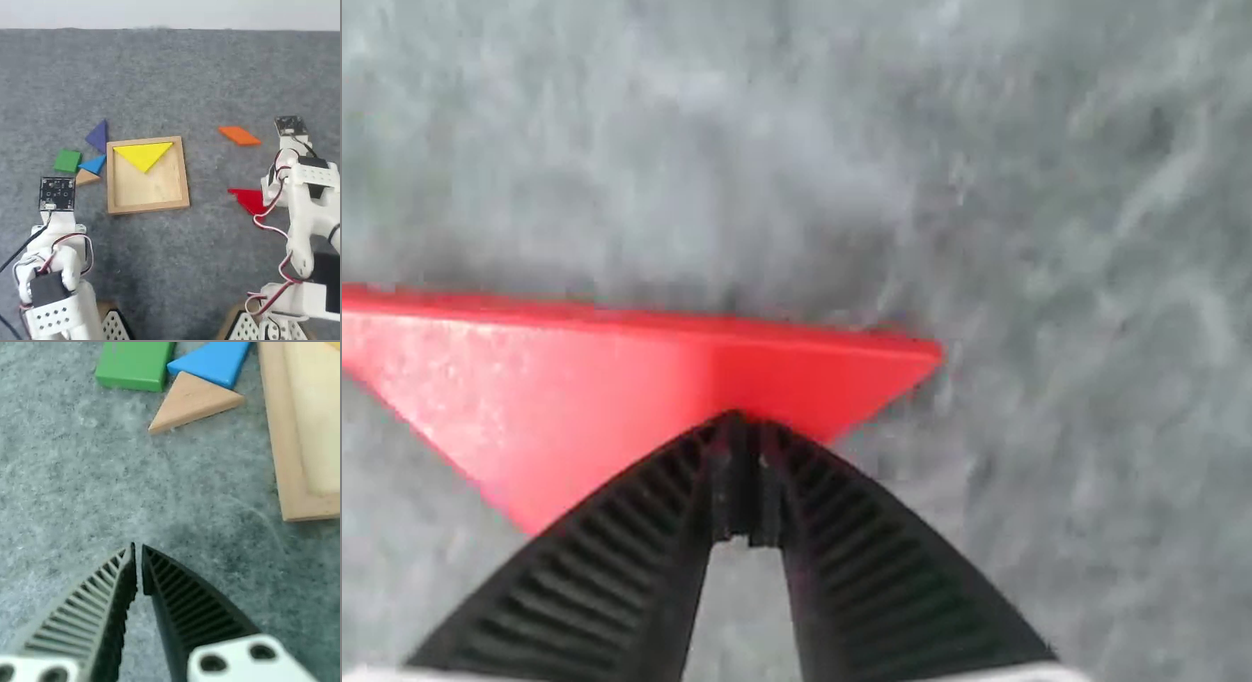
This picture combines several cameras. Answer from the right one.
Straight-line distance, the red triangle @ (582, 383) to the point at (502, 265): 22 mm.
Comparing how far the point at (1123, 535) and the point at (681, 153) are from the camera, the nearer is the point at (681, 153).
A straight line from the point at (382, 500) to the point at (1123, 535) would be 119 mm long.
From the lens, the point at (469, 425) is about 114 mm away.
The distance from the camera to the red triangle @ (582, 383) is 113 mm.
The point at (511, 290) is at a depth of 117 mm.
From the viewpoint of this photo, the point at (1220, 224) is 113 mm away.
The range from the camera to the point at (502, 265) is 116 mm.
